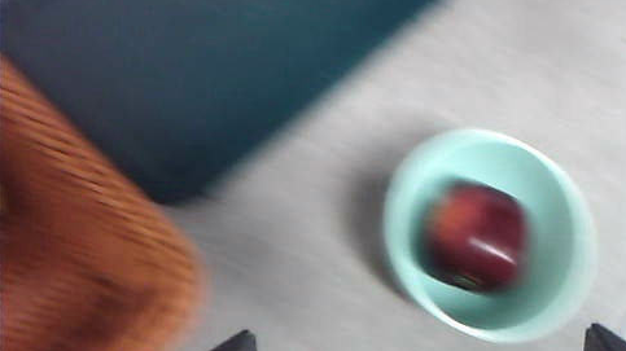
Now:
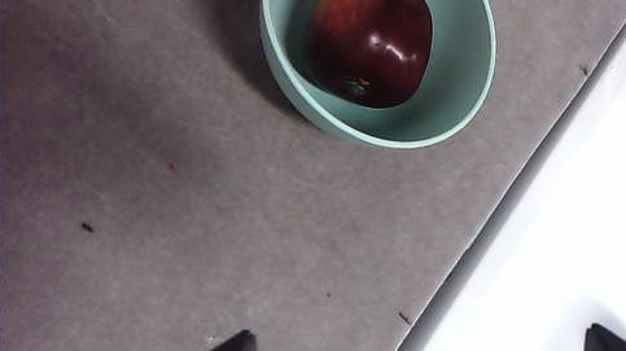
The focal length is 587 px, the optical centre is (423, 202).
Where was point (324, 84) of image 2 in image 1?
[440, 277]
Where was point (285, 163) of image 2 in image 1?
[407, 346]
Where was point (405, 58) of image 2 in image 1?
[505, 255]
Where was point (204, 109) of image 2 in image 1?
[342, 305]
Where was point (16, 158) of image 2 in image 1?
out of view
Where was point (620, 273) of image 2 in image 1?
out of view
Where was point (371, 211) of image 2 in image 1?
out of view
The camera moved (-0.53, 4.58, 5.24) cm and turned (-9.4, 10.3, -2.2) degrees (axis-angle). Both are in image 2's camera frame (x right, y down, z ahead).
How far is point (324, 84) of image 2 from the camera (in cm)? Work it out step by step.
Same point in image 1: (440, 277)
Lens distortion: small
With the camera's turn undone = (440, 277) rotated by (9.4, -10.3, 2.2) degrees = (333, 179)
Disparity in y = 179 - 84 = 95 px
Pixels from centre = 179 - 202 = -23 px
Depth = (focal length * move down - pixels from centre * move ahead) / disparity = (587 * 4.58 - (-23) * 5.24) / 95 = (2688.46 - (-120.52)) / 95 = 2808.98 / 95 = 29.6 cm
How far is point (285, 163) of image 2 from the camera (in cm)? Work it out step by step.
Same point in image 1: (407, 346)
Lens distortion: small
With the camera's turn undone = (407, 346) rotated by (9.4, -10.3, 2.2) degrees = (298, 246)
Disparity in y = 246 - 163 = 83 px
Pixels from centre = 246 - 202 = 44 px
Depth = (focal length * move down - pixels from centre * move ahead) / disparity = (587 * 4.58 - 44 * 5.24) / 83 = (2688.46 - 230.56) / 83 = 2457.9 / 83 = 29.6 cm
